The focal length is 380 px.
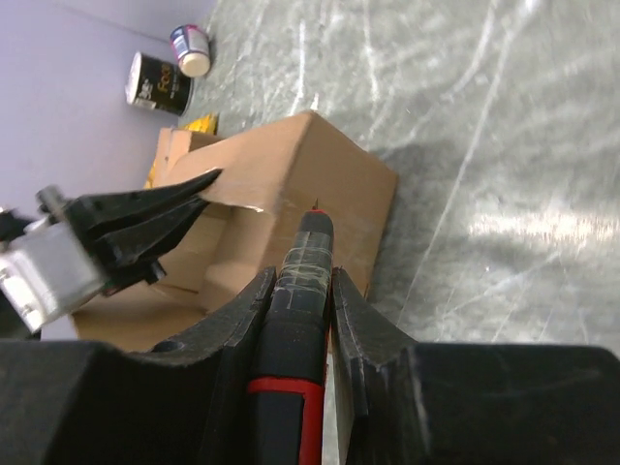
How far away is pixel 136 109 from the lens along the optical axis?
818 mm

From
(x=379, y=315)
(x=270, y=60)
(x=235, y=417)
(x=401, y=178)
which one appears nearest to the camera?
(x=235, y=417)

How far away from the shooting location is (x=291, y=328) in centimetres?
9.6

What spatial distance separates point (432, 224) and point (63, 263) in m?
0.244

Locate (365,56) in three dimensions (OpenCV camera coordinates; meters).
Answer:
(0.048, -0.172, 0.374)

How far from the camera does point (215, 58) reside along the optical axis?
2.260 ft

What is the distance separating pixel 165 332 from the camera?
29.1 cm

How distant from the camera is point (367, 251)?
0.308m

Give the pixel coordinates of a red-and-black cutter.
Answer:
[308, 242]

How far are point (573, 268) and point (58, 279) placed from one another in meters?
0.279

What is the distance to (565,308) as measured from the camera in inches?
8.70

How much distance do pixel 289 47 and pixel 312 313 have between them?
46.7cm

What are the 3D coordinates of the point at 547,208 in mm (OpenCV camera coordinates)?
(142, -13, 233)

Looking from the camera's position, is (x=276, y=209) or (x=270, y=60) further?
(x=270, y=60)

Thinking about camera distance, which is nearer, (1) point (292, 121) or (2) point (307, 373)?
(2) point (307, 373)

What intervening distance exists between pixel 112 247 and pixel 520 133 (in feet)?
0.904

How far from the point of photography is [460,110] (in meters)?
0.287

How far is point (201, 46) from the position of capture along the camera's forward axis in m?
0.677
